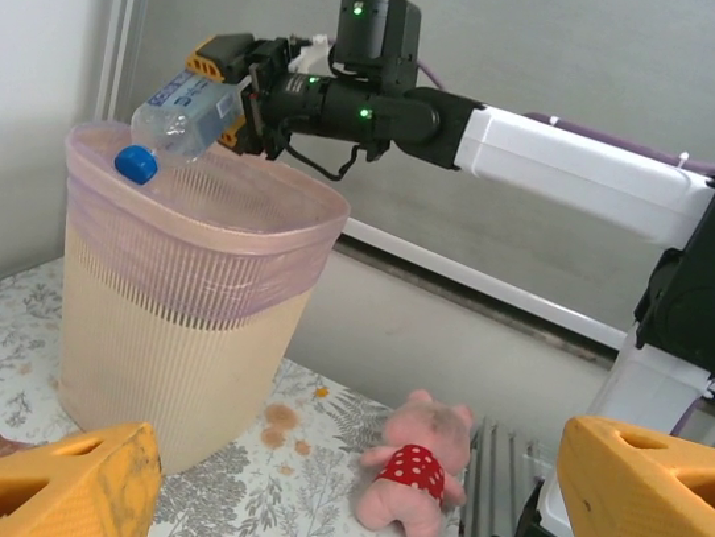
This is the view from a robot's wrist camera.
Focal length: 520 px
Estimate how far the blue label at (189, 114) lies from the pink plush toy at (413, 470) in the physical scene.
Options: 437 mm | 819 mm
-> 437 mm
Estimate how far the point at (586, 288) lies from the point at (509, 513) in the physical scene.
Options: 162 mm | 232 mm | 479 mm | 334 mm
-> 334 mm
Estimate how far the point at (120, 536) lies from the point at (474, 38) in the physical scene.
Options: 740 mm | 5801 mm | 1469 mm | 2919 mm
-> 740 mm
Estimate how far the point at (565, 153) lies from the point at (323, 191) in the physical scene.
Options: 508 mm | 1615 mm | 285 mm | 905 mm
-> 285 mm
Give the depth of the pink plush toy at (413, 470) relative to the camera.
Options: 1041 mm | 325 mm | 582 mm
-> 582 mm
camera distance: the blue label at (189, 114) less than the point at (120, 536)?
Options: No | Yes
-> No
